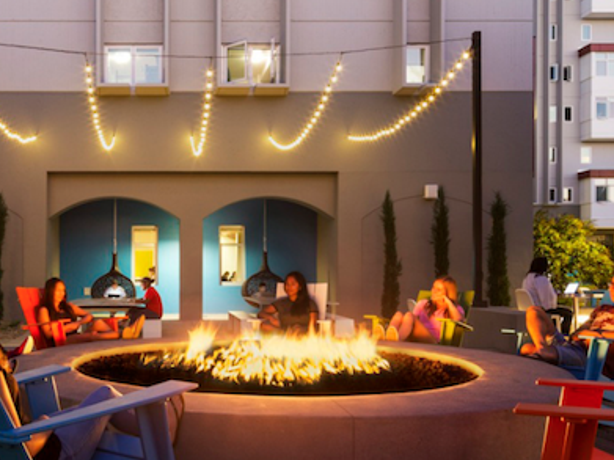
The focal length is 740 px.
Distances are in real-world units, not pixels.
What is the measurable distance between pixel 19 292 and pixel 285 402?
211 inches

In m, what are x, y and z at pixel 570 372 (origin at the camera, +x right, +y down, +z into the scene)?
(1.84, 1.02, 5.62)

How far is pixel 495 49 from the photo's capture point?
14.5 meters

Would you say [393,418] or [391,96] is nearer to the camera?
[393,418]

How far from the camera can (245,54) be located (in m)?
13.5

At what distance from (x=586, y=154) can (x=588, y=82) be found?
3.38 metres

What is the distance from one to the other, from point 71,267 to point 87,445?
14172 millimetres

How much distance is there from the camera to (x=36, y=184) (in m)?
13.0

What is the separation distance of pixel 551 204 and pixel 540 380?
112ft

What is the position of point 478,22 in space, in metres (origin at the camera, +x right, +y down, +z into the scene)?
(3.09, -3.83, 14.34)

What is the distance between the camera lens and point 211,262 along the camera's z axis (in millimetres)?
16852

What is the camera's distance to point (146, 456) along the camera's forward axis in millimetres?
2471

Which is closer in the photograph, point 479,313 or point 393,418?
point 393,418

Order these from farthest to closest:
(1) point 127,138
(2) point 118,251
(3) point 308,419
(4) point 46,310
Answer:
1. (2) point 118,251
2. (1) point 127,138
3. (4) point 46,310
4. (3) point 308,419

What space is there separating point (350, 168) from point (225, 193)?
7.83 feet

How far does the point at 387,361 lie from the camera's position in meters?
5.15

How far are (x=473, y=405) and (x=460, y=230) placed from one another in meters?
11.1

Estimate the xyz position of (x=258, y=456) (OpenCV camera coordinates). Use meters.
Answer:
(-0.21, 0.97, 3.15)

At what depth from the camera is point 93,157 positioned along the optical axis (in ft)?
43.3

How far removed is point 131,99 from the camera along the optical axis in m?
13.3

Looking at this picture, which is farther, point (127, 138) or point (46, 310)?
point (127, 138)

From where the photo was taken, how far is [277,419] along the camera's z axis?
3152 millimetres

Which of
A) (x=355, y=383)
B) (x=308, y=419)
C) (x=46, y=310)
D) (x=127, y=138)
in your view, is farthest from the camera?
(x=127, y=138)
